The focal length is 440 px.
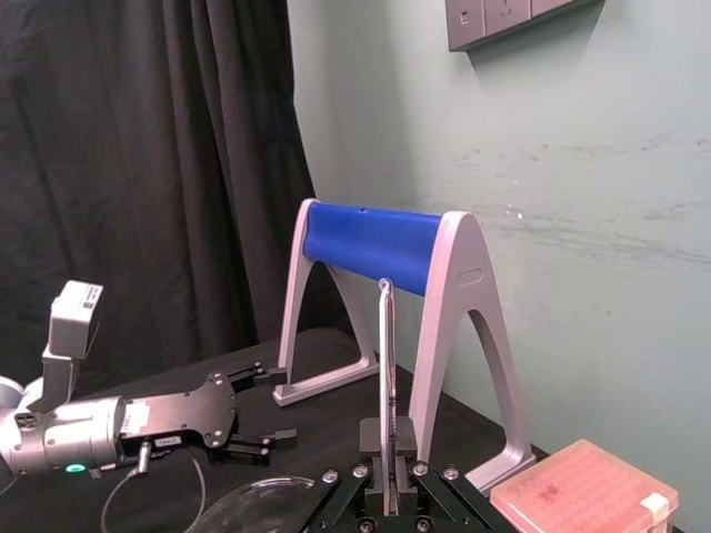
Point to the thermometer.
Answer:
(383, 366)

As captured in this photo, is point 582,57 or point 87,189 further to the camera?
point 87,189

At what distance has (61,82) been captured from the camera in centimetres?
104.4

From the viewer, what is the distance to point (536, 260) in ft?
2.436

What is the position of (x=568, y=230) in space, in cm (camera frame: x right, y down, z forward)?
(32.4, -6.7, 67.7)

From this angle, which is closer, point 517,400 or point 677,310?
point 517,400

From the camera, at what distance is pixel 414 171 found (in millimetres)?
976

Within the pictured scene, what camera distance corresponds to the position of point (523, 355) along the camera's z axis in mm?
813

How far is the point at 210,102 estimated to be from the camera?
937 mm

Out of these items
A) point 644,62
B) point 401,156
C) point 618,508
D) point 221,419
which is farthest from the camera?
point 401,156

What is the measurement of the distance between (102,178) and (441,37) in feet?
2.883

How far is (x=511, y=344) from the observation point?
836 millimetres

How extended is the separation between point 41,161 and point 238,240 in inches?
20.96

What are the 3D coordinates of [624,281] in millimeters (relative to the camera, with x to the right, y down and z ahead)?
(377, 11, 617)

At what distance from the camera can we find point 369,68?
1.037 m

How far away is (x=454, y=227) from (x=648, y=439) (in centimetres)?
54.3

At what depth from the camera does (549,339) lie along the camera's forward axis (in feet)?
2.481

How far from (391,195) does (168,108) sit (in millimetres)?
577
